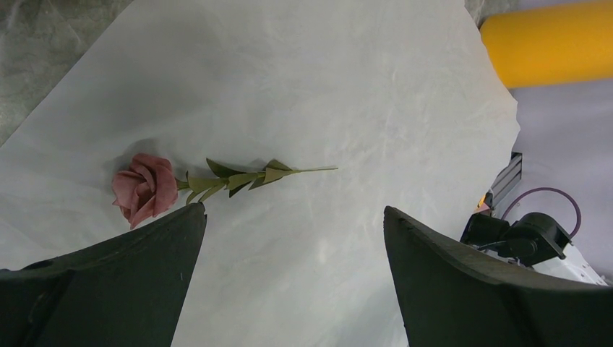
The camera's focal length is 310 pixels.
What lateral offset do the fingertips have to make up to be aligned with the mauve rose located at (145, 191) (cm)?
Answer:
left: 10.0cm
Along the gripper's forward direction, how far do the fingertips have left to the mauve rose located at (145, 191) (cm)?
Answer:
3.9cm
